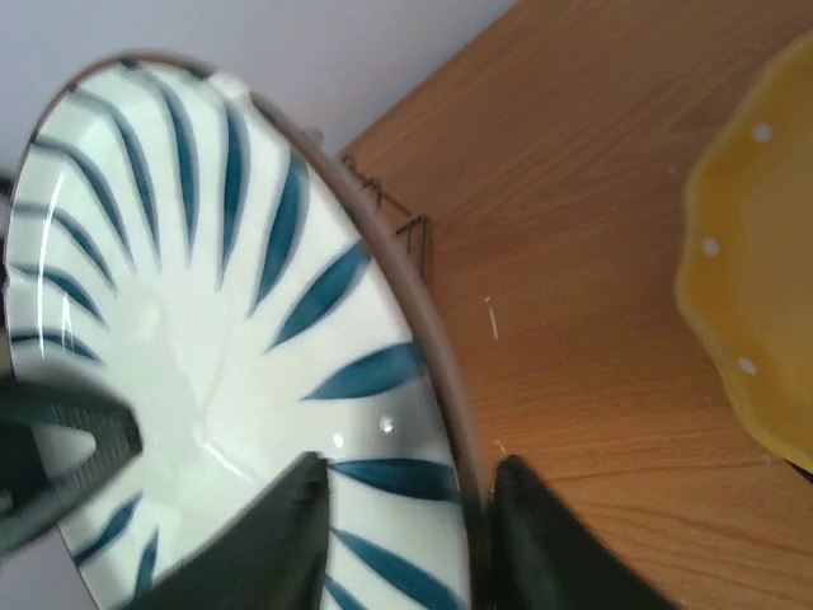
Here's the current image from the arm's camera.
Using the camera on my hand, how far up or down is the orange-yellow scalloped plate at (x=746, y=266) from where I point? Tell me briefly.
Around 0.3 cm up, I think.
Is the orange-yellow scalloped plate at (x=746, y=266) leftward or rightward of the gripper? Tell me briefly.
The orange-yellow scalloped plate at (x=746, y=266)? right.
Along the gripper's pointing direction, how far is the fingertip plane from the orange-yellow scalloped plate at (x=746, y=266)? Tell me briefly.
9.5 cm from the fingertips.
